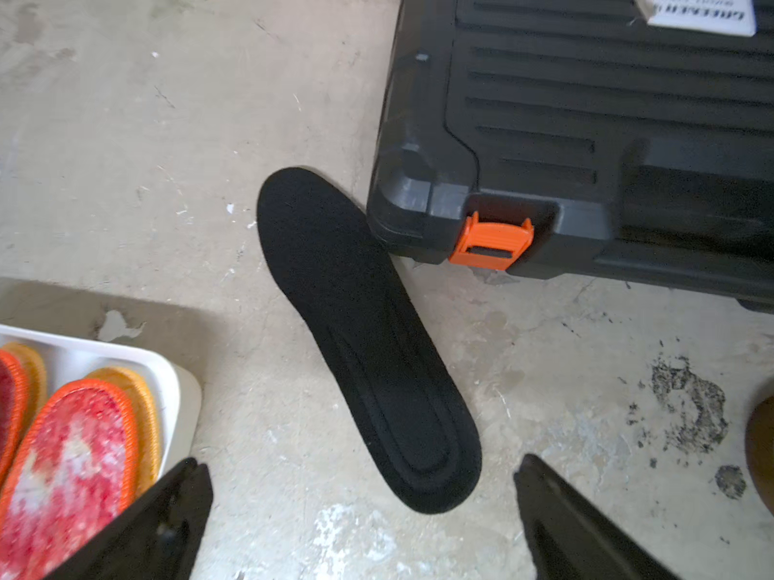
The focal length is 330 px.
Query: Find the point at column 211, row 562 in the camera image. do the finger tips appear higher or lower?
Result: Higher
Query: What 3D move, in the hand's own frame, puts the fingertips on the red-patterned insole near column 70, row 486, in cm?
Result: left: 16.1, down: 8.5, forward: 5.2
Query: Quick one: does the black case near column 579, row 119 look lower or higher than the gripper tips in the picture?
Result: Higher
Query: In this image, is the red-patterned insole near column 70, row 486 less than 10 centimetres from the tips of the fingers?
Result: No
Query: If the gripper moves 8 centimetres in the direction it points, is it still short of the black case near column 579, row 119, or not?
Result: Yes
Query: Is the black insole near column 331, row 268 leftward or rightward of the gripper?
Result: left
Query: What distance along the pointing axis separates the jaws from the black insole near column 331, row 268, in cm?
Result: 15.0
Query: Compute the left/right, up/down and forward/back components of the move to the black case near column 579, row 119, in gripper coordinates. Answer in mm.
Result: right: 116, up: 86, forward: 130
